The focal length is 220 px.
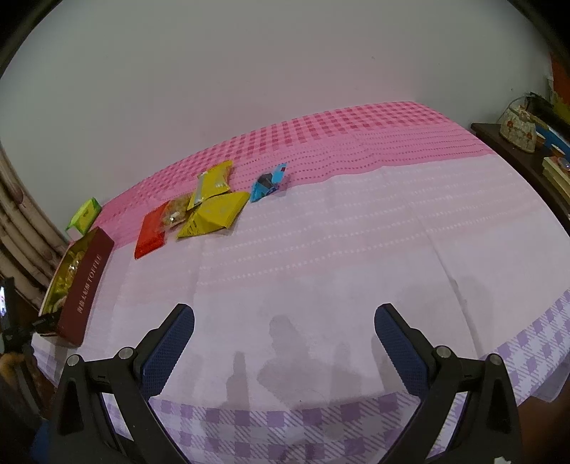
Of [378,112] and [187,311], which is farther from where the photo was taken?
[378,112]

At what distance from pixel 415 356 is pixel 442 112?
0.669 metres

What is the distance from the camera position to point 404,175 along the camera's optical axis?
0.235 m

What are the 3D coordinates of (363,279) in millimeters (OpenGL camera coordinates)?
(64, -30, -169)

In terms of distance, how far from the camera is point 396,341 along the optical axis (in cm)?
7.7

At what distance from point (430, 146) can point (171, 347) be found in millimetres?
382

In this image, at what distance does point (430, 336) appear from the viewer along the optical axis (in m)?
0.121

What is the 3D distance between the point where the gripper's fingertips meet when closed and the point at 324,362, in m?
0.055

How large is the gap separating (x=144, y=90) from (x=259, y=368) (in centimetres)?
61.0

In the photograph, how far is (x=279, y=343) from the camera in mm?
155

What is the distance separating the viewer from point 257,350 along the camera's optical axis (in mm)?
155

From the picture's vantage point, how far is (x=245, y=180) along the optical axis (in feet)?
1.068

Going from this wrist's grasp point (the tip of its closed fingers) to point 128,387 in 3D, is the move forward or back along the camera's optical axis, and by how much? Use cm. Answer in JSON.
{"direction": "back", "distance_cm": 8.6}

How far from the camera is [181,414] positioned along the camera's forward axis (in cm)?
12.7

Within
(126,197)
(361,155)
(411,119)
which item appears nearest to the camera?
(361,155)

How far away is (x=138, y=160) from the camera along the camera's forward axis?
504mm

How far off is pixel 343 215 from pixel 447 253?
0.371ft

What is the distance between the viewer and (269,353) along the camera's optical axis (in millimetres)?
151

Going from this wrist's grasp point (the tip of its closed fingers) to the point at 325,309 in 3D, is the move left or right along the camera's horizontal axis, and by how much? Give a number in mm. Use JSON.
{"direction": "right", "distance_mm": 31}

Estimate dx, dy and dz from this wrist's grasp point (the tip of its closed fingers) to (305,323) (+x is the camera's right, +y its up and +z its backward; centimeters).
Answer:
(1.5, -2.5, -3.0)

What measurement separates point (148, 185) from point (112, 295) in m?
0.346

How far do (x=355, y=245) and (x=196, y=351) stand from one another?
173 mm

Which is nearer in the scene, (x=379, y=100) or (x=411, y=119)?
(x=411, y=119)

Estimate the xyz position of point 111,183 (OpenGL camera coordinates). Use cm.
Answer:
(-57.2, 19.3, -54.2)

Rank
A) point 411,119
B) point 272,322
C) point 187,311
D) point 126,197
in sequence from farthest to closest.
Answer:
1. point 126,197
2. point 411,119
3. point 272,322
4. point 187,311

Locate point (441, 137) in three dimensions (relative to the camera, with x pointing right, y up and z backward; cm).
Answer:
(26.9, 17.9, -27.3)

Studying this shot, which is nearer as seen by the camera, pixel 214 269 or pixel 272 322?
pixel 272 322
